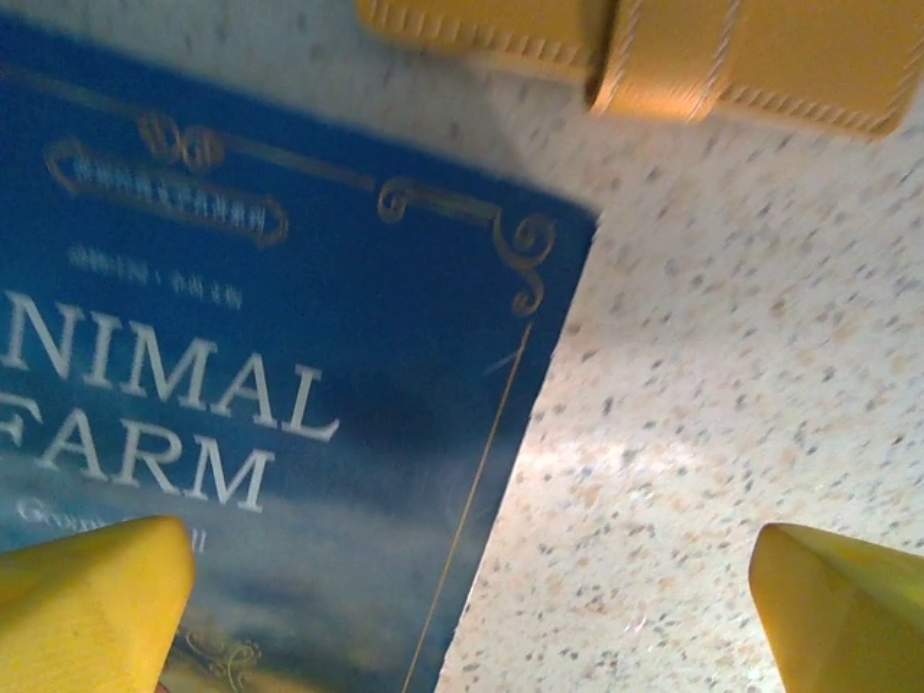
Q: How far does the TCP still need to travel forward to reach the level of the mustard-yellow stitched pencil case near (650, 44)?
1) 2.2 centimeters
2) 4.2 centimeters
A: 2
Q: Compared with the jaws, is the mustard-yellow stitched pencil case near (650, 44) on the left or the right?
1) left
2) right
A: 2
